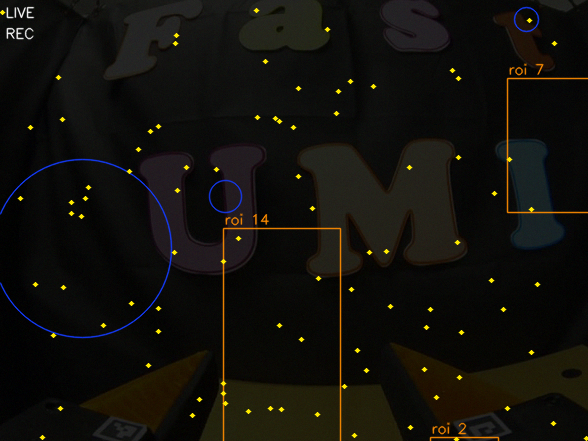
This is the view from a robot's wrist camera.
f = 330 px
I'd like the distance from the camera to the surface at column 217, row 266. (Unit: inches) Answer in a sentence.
The camera sees the surface at column 217, row 266 at a depth of 26.3 in.
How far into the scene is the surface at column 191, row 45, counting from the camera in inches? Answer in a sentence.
In camera coordinates, the surface at column 191, row 45 has a depth of 28.6 in.
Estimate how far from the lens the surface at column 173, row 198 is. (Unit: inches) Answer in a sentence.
In camera coordinates, the surface at column 173, row 198 has a depth of 26.5 in.
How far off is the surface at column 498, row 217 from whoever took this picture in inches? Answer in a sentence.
The distance from the camera to the surface at column 498, row 217 is 24.2 in.
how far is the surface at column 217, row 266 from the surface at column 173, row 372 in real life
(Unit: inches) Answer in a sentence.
A straight line from the surface at column 173, row 372 to the surface at column 217, row 266 would be 22.1 in long.
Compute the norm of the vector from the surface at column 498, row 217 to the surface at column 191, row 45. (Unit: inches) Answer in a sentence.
The vector from the surface at column 498, row 217 to the surface at column 191, row 45 has a length of 36.4 in.
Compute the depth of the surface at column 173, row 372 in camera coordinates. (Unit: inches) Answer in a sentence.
In camera coordinates, the surface at column 173, row 372 has a depth of 4.7 in.
